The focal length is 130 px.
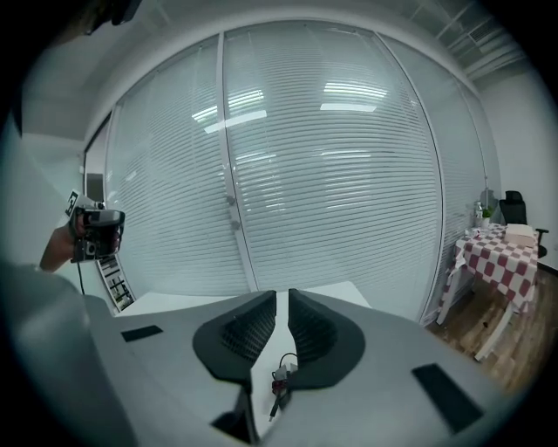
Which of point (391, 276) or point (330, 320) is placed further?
point (391, 276)

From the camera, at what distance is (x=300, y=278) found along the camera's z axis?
1.864ft

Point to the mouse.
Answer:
(282, 381)

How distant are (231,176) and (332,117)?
1.733 feet

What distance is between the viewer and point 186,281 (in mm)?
594

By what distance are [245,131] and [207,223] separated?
44.2 centimetres

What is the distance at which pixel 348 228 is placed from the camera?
53.7 centimetres

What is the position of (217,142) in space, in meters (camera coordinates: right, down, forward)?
(-0.279, -0.358, 0.504)

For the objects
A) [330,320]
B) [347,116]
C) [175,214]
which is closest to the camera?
[330,320]

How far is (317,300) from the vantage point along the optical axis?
0.077 meters

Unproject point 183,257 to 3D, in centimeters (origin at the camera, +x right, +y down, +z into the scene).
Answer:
(-49.5, 17.7, 57.7)

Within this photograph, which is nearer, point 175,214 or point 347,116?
point 347,116

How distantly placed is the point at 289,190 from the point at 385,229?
49.8cm

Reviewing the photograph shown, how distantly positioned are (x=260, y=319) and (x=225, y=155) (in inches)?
23.71

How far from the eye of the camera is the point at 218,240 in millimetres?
563

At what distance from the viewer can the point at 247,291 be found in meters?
0.589

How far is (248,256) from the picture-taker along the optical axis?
564mm

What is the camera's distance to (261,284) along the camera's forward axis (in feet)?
1.892
